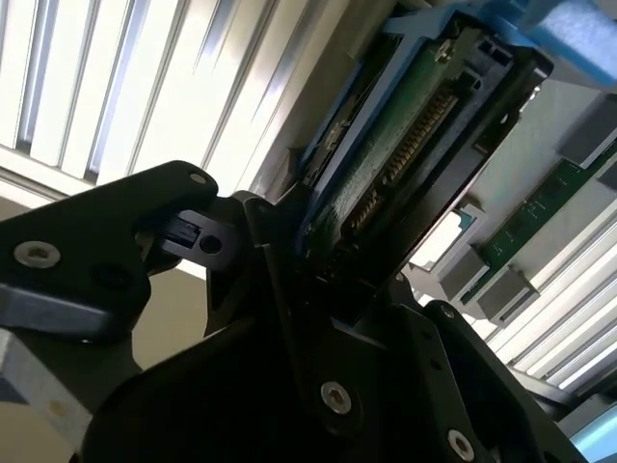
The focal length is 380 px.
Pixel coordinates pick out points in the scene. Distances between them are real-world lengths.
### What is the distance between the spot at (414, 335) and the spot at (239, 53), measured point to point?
~17.5cm

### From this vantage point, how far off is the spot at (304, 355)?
I'd say 7.2cm.

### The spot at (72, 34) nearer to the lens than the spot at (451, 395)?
No.

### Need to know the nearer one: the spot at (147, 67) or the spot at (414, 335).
The spot at (414, 335) is nearer the lens.

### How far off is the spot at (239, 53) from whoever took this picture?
Roughly 20.4cm.

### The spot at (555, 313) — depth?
It's 29.4cm away.

